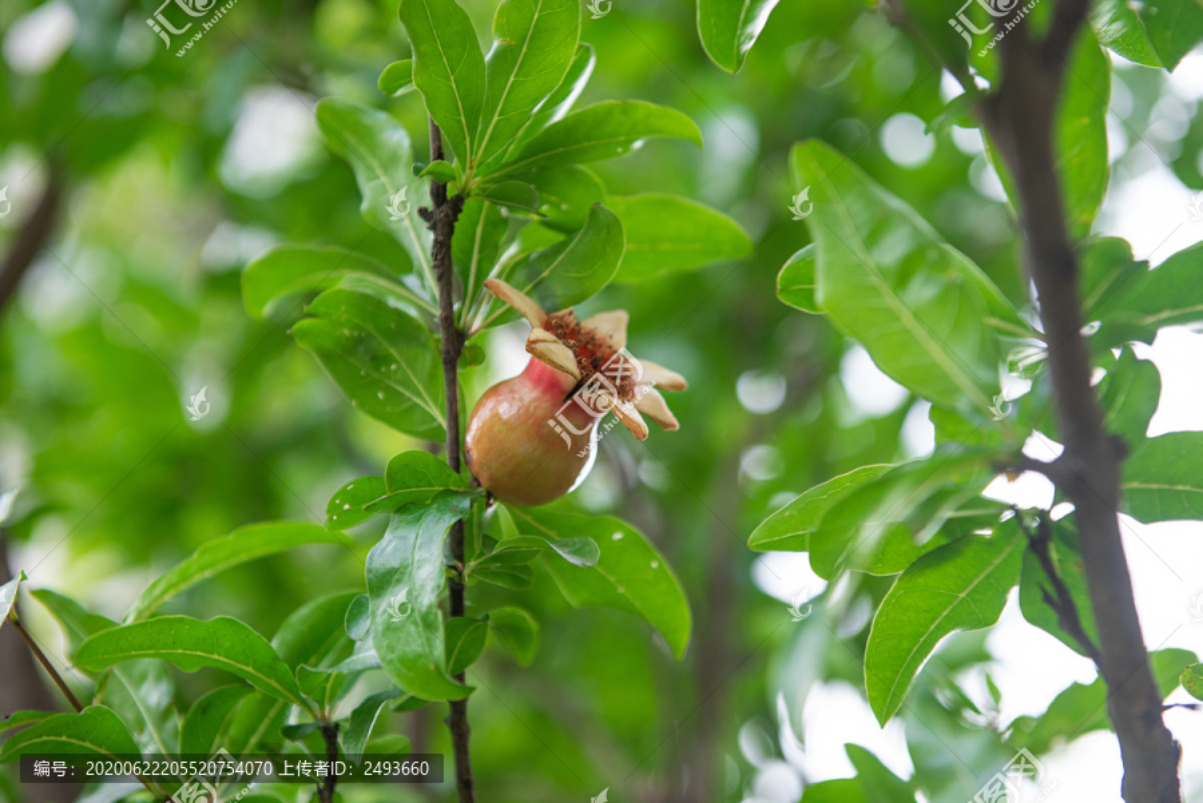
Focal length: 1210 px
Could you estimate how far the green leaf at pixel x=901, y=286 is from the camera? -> It's roughly 21.2 cm from the lens.
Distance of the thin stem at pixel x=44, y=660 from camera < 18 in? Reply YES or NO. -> YES
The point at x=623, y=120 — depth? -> 27.8 cm.
